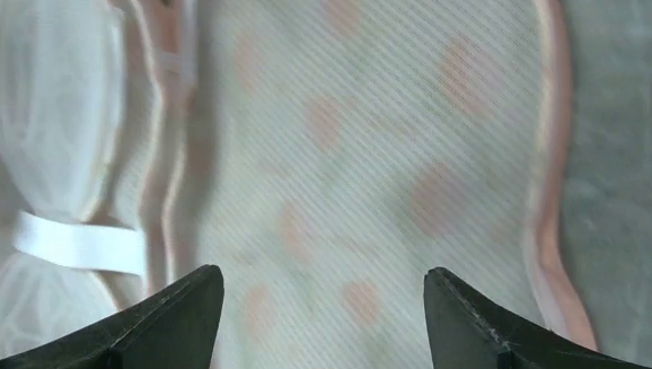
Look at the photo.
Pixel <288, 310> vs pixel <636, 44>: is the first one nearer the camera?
No.
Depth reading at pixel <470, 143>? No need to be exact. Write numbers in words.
Nineteen centimetres.
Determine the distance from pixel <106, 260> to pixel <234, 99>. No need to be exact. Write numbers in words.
Ten centimetres.
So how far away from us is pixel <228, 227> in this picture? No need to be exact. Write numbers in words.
Twenty-five centimetres.
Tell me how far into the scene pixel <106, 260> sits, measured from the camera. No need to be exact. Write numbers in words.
Twenty-four centimetres.
